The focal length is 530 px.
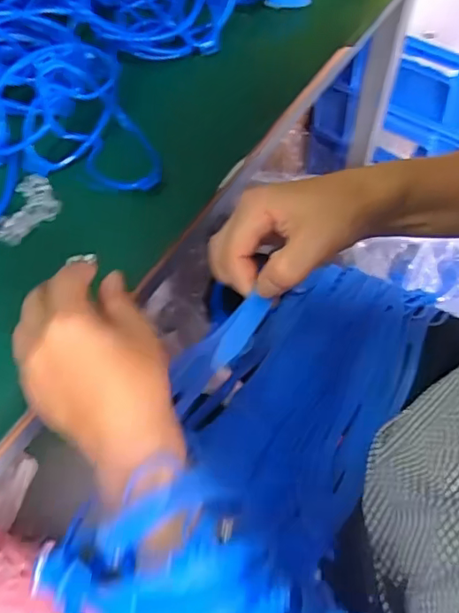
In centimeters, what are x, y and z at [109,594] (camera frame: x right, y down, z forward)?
(-5.6, 13.4, 26.3)

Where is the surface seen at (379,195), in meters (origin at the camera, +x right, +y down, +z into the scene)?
(0.093, -0.070, 0.317)

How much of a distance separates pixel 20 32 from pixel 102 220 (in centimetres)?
21.3

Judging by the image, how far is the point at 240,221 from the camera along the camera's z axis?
1.052 feet

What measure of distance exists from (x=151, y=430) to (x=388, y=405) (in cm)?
28.1

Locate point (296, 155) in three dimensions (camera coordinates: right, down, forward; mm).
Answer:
(140, -315, 1061)

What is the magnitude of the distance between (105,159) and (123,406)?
291 mm

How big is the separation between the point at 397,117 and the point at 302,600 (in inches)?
33.12

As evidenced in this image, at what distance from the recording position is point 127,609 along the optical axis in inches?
10.27

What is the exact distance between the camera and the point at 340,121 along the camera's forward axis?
1026 mm

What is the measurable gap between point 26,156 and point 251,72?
28.4 centimetres

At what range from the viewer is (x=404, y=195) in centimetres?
32.8

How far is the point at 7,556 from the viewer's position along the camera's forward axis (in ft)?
2.476

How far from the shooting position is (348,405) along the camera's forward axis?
1.592ft

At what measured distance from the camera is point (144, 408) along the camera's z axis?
0.906ft

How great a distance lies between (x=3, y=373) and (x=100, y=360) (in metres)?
0.133

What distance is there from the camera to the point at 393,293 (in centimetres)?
53.8

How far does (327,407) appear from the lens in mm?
485
